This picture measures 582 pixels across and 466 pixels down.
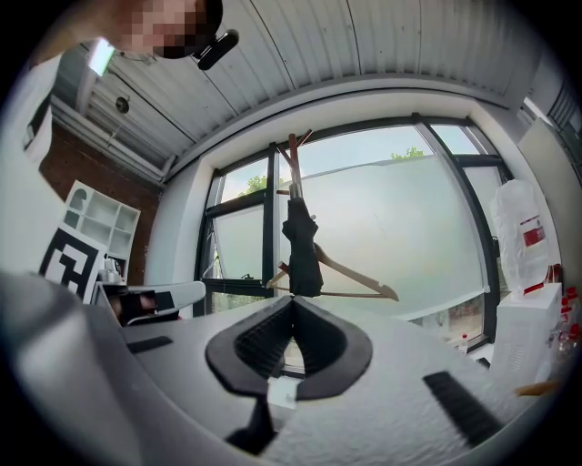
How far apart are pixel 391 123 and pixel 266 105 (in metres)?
1.28

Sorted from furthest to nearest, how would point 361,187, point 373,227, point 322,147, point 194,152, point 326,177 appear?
point 194,152 → point 322,147 → point 326,177 → point 361,187 → point 373,227

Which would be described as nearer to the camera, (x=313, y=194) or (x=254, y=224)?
(x=313, y=194)

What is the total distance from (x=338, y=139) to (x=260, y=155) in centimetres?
89.7

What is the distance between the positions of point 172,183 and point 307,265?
2.52 metres

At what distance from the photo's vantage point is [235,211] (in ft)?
4.58

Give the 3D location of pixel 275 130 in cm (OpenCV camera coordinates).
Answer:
(-17.8, -104.0, 124.6)

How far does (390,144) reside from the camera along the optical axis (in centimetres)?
100.6

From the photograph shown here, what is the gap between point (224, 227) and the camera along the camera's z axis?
57.13 inches

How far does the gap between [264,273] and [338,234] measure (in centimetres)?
61.4

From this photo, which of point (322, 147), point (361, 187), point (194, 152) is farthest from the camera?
point (194, 152)

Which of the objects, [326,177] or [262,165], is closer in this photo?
[326,177]

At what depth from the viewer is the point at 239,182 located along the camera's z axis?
1.57 m

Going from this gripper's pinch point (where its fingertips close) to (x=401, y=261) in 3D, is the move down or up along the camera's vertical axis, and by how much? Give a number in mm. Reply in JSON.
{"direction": "down", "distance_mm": 154}

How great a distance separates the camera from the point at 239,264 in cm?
127.0

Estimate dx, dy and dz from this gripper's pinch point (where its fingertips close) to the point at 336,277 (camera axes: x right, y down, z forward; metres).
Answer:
(0.309, 0.270, 0.785)

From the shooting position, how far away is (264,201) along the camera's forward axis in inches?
46.30

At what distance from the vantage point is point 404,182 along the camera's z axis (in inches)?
33.66

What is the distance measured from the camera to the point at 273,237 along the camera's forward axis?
1.04m

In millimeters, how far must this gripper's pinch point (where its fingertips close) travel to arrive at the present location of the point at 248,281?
1031

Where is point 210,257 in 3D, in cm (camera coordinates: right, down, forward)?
(-91.8, 30.4, 139.8)

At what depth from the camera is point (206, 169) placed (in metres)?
1.55

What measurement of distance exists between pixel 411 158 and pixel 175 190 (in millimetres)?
2682

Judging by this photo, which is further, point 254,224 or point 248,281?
point 254,224

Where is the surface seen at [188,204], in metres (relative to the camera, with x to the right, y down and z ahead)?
(-1.121, -0.280, 1.271)

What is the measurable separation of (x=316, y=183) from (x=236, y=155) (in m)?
1.11

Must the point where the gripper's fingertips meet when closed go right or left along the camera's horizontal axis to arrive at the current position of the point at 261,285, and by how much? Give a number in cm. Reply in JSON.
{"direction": "left", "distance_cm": 21.9}
